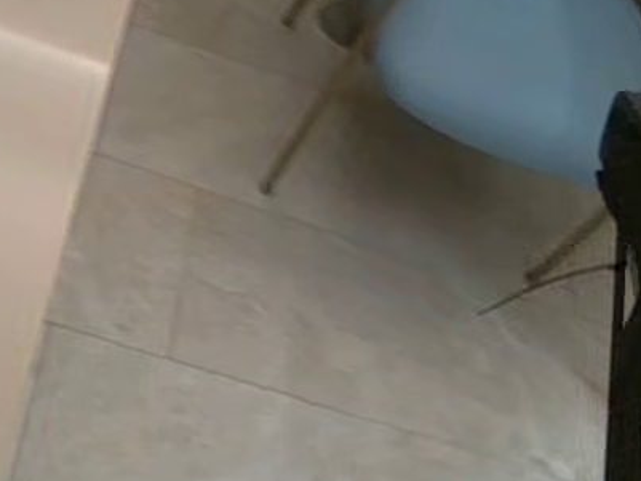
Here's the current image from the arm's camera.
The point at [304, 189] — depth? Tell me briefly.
6.0 feet, roughly.
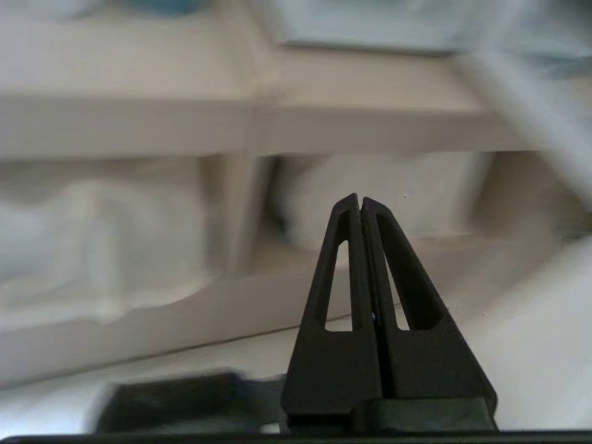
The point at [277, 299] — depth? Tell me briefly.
3.5 feet, roughly.
